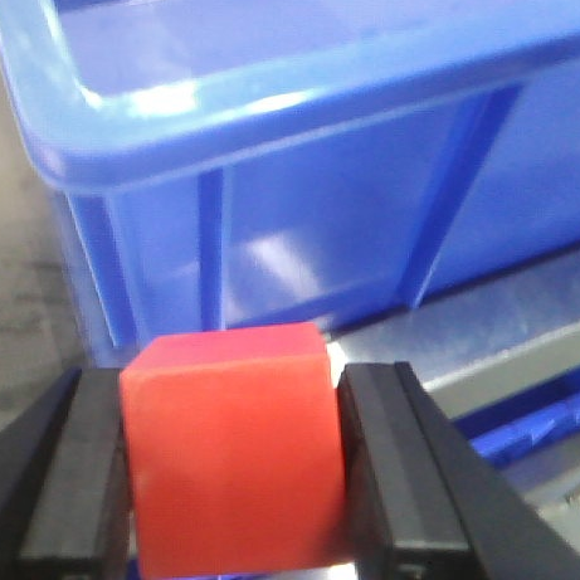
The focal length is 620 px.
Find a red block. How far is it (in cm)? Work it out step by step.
Location: (234, 448)
Edges: (130, 463), (339, 442)
Span in the image = √((339 - 130)² + (463 - 442)²) = 210 px
Actual span ≈ 3.3 cm
Distance = focal length · actual span / span in the image = 620 · 3.3 / 210 = 9.7 cm
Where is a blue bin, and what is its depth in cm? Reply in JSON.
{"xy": [268, 149], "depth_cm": 16.4}
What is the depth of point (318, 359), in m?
0.099
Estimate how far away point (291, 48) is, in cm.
43.6
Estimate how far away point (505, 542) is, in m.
0.070
